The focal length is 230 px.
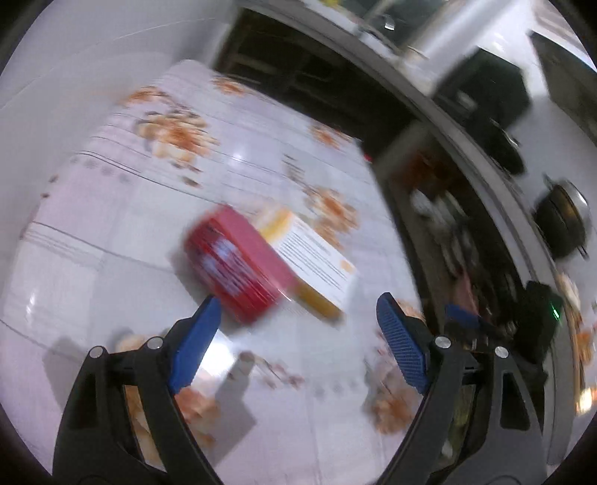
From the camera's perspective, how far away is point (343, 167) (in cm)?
49.5

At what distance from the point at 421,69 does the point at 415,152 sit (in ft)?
1.84

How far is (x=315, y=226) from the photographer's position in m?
0.33

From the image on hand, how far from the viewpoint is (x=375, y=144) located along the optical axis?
1239mm

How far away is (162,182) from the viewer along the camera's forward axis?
8.58 inches

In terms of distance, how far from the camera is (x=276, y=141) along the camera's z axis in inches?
15.83

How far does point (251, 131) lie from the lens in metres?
0.38

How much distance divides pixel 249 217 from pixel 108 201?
16.4 centimetres

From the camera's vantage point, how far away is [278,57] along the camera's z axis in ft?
3.49

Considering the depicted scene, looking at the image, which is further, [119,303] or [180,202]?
[180,202]

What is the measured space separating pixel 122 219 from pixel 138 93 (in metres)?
0.25

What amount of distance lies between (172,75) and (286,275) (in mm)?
466

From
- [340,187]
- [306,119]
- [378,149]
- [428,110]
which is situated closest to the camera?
[340,187]

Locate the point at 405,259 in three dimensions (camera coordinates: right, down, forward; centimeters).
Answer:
(21.0, 4.4, 42.2)

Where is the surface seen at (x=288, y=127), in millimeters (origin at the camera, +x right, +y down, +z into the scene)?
(-26, -244, 466)

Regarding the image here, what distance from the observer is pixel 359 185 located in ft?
1.59

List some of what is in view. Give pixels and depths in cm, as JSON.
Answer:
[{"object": "box", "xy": [317, 261], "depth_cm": 24.6}, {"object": "red can", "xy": [234, 269], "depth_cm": 15.7}, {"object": "flowered tabletop", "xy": [111, 231], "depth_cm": 15.6}]

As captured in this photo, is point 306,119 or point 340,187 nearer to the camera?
point 340,187
